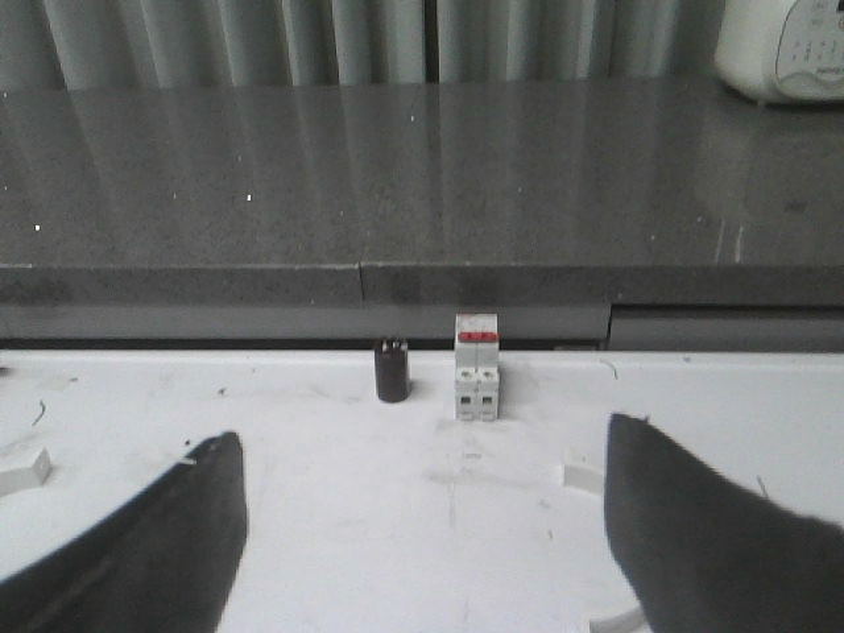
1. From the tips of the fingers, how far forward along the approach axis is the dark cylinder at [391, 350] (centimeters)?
39.6 centimeters
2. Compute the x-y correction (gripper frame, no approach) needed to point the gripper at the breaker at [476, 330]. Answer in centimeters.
right by 4.2 centimeters, down by 13.6 centimeters
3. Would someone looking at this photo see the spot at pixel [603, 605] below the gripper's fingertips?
yes
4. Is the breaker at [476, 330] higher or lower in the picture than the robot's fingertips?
higher
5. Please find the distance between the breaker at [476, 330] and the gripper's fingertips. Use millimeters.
412 millimeters
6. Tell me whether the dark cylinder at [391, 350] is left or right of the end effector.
left
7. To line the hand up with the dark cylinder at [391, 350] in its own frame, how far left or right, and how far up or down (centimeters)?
left by 2.8 centimeters, down by 15.8 centimeters
